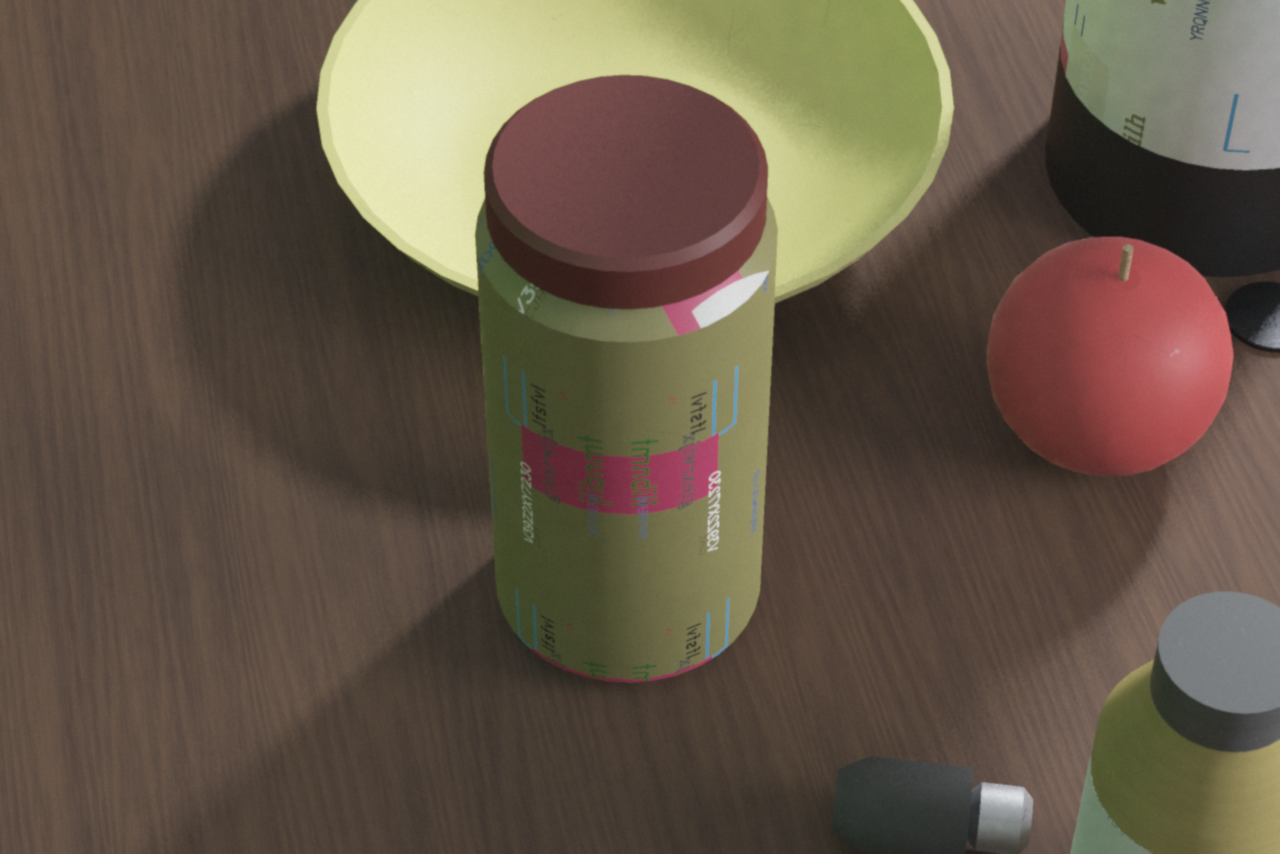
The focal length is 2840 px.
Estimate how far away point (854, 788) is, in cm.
63.8
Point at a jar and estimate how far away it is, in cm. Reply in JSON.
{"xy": [627, 372], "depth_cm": 59.3}
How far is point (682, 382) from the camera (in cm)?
59.9
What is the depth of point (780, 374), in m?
0.748
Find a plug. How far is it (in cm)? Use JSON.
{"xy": [927, 809], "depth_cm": 63.4}
